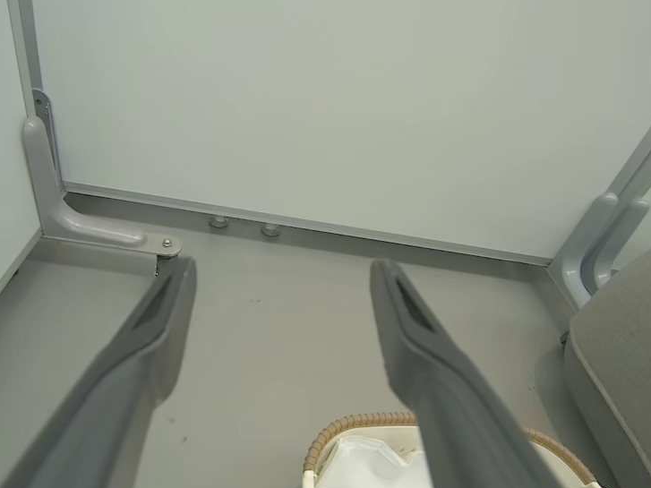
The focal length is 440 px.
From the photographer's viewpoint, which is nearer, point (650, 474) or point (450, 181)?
point (650, 474)

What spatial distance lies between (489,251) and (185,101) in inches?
23.31

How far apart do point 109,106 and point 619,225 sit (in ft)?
2.840

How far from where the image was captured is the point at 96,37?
0.551 metres

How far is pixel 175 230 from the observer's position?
76.7cm

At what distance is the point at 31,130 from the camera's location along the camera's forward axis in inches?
19.39

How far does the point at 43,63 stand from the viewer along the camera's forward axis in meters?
0.560

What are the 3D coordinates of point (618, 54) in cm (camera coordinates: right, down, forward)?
(40.7, -26.5, 66.1)

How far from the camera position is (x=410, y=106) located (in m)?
0.670

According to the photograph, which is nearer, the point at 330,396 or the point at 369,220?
the point at 330,396

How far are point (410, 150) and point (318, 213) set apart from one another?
18.0 cm

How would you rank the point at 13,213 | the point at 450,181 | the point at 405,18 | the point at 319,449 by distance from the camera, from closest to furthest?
1. the point at 319,449
2. the point at 13,213
3. the point at 405,18
4. the point at 450,181

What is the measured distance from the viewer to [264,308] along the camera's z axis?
0.685 meters

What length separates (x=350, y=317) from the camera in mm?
714

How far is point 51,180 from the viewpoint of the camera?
21.53 inches

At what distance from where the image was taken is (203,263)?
72.4 centimetres

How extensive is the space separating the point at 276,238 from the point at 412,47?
38.4 centimetres

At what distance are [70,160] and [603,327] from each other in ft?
2.603

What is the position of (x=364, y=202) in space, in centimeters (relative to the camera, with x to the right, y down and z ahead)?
(6.3, -6.8, 76.6)

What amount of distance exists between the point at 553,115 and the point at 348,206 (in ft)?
1.093

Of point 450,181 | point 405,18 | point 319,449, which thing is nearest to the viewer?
point 319,449

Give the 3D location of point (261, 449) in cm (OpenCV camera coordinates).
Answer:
(-7.6, 24.7, 52.0)
